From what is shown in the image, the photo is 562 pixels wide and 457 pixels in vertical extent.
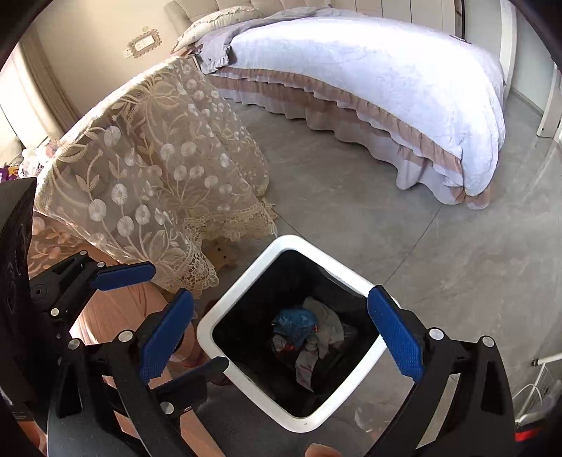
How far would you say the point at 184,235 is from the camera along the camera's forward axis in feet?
1.072

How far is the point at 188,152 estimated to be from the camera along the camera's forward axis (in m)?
0.284

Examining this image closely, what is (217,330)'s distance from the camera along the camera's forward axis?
274 mm

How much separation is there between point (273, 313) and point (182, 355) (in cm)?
20.1

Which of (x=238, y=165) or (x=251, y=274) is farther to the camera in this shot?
(x=238, y=165)

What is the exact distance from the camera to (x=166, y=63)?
0.792ft

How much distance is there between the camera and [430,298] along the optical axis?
46.4cm

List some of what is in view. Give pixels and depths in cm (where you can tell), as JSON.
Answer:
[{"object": "white cover", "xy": [386, 70], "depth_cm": 40.1}, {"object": "wrapper", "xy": [295, 323], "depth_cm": 42.0}, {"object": "beige lace cloth", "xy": [158, 158]}]

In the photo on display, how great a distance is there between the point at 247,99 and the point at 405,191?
106.6 centimetres

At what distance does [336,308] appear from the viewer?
40.0 cm

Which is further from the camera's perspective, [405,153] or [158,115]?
[405,153]

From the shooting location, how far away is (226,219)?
420mm

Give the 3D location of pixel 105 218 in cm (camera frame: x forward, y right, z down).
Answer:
(18.3, -19.5, -1.5)

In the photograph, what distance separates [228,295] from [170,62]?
389 mm

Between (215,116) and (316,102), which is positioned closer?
(215,116)

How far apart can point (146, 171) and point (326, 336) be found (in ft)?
1.415

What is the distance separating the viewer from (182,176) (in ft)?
0.983

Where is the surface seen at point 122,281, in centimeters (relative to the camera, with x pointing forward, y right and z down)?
(12.9, -12.0, 3.8)
